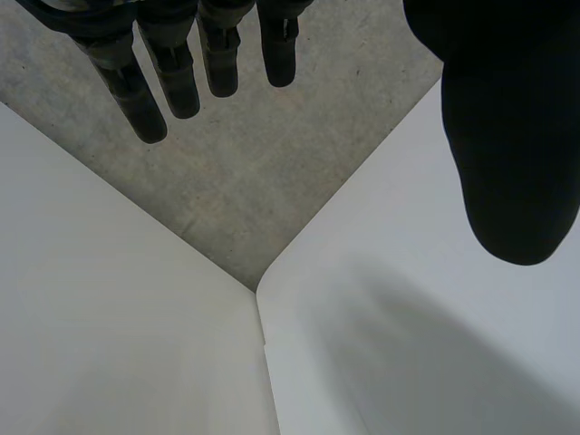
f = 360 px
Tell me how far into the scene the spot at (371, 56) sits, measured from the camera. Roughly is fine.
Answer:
Roughly 22 in from the viewpoint.
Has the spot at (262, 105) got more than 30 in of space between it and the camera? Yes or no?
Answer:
no
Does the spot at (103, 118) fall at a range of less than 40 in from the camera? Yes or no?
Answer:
yes
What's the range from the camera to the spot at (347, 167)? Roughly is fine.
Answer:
Maybe 23 in.
